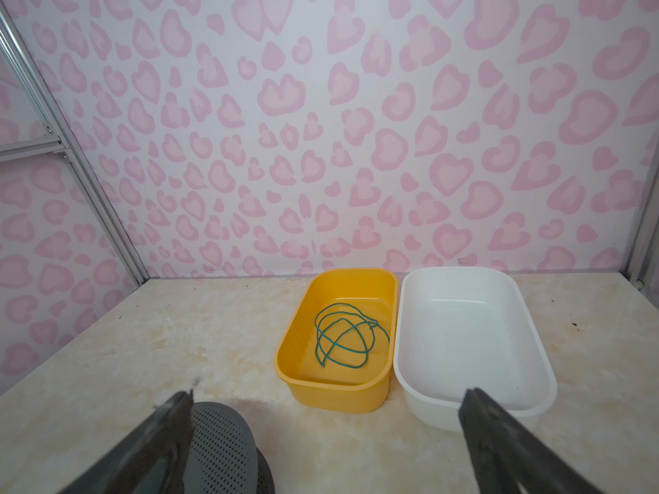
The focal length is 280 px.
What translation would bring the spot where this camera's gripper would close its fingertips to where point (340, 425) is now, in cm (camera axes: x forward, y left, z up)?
(25.9, -1.6, -16.4)

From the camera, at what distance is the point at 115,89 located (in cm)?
62.2

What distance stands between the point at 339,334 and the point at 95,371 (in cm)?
48.3

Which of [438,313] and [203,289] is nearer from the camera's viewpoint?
[438,313]

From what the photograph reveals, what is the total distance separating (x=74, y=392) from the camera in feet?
1.626

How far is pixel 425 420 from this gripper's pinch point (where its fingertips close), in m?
0.291

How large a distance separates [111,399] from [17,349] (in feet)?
1.204

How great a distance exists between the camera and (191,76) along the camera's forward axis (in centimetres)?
56.9

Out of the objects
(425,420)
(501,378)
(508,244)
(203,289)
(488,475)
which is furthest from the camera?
(203,289)

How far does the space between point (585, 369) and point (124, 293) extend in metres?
1.070

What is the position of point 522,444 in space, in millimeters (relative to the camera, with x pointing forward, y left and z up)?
(69, -48, -46)

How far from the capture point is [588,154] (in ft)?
1.481

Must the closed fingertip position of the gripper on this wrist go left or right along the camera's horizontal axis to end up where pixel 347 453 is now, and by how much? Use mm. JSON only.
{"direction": "right", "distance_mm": 23}

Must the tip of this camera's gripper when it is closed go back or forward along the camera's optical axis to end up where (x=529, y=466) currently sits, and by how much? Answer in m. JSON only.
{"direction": "back", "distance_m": 0.030}

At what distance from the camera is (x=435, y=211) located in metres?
0.557

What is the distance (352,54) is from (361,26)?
39 millimetres

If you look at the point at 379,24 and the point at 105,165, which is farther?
the point at 105,165

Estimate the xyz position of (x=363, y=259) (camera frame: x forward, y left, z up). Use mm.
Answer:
(649, -79, -27)

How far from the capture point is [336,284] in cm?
54.8

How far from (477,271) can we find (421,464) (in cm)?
28.4

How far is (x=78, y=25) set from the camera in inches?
22.76

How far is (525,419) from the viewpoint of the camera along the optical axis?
0.265m

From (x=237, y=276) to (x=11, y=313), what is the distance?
0.485 m

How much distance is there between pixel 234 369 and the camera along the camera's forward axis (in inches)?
18.38

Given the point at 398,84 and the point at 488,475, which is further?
the point at 398,84

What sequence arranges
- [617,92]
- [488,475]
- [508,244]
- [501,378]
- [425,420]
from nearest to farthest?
[488,475]
[425,420]
[501,378]
[617,92]
[508,244]

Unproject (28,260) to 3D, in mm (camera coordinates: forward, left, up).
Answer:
(638, 704, -29)
